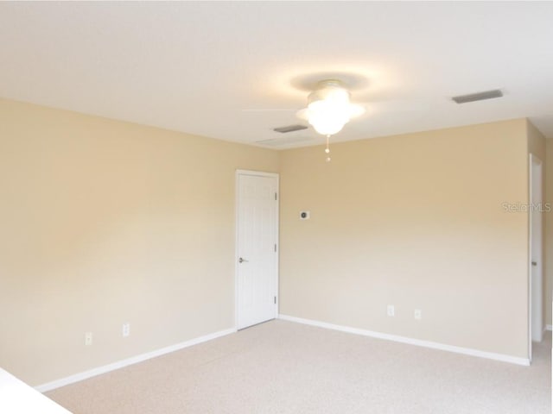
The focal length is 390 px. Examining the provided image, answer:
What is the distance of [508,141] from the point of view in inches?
156

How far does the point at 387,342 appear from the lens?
460cm

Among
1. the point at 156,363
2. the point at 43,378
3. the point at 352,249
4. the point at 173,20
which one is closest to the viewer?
the point at 173,20

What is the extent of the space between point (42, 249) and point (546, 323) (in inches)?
229

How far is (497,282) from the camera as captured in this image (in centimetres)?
401

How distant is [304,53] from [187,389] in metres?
2.85

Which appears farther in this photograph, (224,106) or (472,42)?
(224,106)

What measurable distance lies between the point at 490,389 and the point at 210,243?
10.5ft

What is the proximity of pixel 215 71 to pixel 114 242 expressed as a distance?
7.08ft

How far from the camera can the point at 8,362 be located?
313cm

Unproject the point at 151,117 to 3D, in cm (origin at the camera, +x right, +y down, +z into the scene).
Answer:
(-122, -87, 383)

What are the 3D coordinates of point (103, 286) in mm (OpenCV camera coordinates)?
(-1664, 768, 3762)

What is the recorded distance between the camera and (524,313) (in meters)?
3.87

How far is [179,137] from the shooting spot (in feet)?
14.7

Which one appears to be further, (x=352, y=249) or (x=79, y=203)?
(x=352, y=249)

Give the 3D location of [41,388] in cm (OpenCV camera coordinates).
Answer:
(-197, 153, 329)

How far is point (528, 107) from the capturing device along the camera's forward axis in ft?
11.3

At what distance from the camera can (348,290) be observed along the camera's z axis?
505 centimetres

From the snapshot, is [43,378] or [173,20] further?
[43,378]

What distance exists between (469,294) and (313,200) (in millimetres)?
2245

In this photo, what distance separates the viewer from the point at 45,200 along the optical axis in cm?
338

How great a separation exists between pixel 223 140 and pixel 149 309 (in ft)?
7.20

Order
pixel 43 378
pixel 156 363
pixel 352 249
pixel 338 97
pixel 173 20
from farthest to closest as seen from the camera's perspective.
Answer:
pixel 352 249
pixel 156 363
pixel 43 378
pixel 338 97
pixel 173 20
